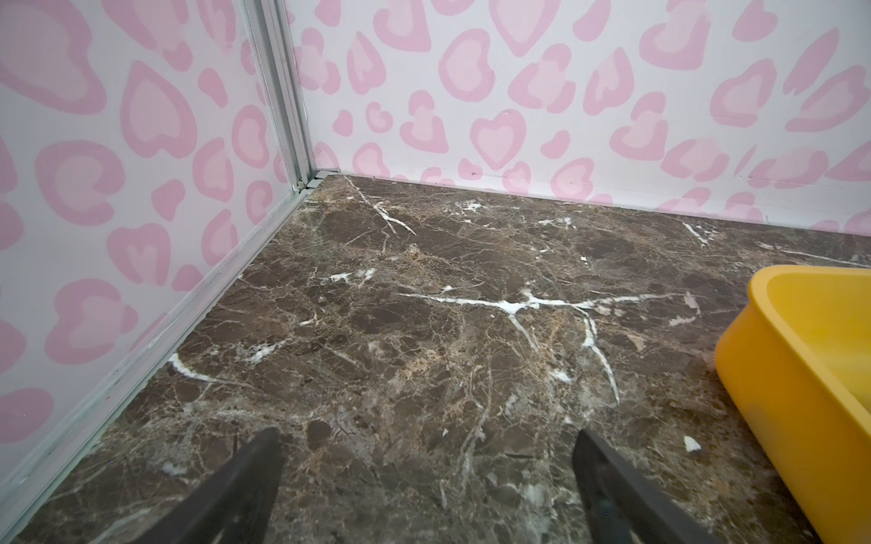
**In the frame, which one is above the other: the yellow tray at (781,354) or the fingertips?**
The yellow tray at (781,354) appears above the fingertips in the frame.

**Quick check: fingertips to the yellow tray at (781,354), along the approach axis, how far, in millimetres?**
Roughly 70 mm ahead of the tips.

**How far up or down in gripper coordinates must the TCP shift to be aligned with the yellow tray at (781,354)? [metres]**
Shift 0.029 m down.

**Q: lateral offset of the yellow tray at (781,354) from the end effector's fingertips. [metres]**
From here, 0.199 m to the right.

